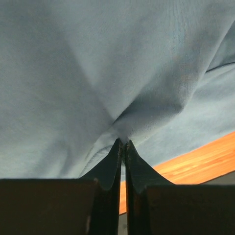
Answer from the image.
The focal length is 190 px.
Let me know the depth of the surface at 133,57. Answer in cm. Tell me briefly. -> Somewhere near 12 cm.
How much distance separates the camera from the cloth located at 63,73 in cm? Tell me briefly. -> Around 11 cm.
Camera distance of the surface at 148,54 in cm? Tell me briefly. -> Depth: 12 cm.
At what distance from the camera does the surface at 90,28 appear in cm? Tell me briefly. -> 10 cm, roughly.
